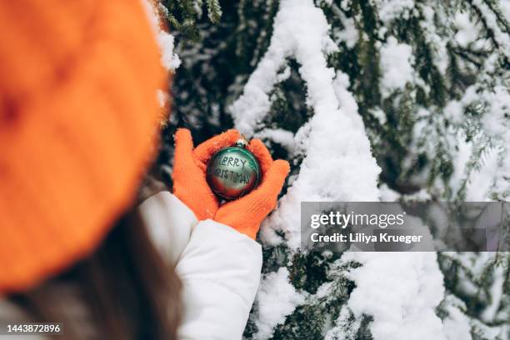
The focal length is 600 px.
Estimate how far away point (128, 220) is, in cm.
49.3
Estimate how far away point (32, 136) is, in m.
0.426
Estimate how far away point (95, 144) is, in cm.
44.0
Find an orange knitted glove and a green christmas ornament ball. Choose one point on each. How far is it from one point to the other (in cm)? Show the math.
Orange knitted glove: pixel (258, 197), depth ≈ 71.0 cm
Green christmas ornament ball: pixel (233, 172), depth ≈ 70.3 cm
Gap across the image ≈ 4.2 cm
Depth gap = 71.0 - 70.3 = 0.7 cm
Straight-line distance = √(gap across the image² + depth gap²) = √(4.2² + 0.7²) = 4.3 cm
